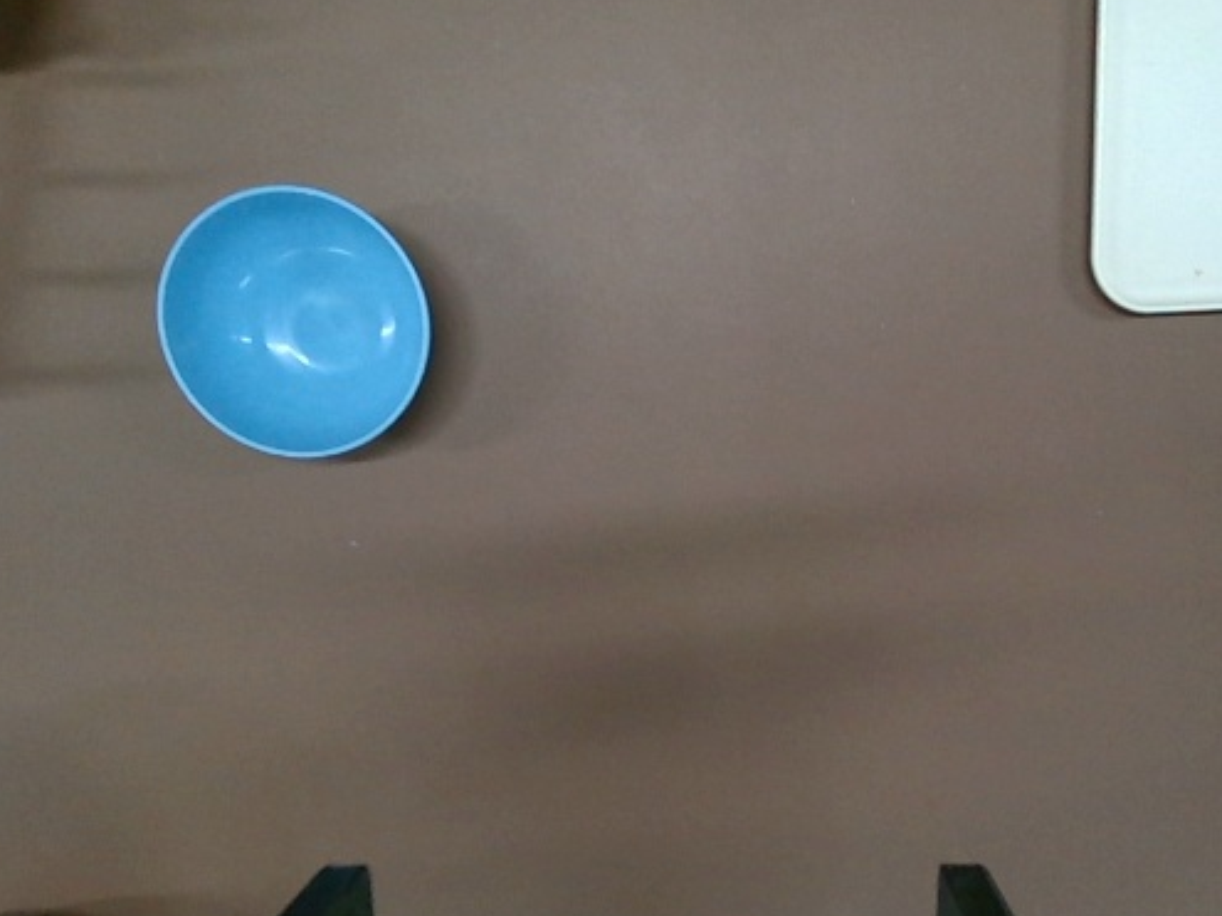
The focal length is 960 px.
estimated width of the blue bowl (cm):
13
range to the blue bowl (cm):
52
